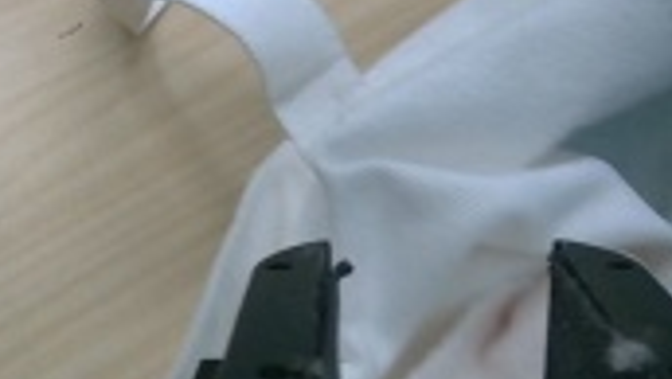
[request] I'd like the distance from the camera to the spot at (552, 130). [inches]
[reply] About 7.7 inches
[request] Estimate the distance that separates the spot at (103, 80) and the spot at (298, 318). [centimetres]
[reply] About 19.8 centimetres
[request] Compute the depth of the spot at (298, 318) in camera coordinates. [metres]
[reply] About 0.088 metres
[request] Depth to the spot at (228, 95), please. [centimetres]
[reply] About 26.3 centimetres
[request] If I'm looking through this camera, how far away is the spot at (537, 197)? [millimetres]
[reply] About 182 millimetres
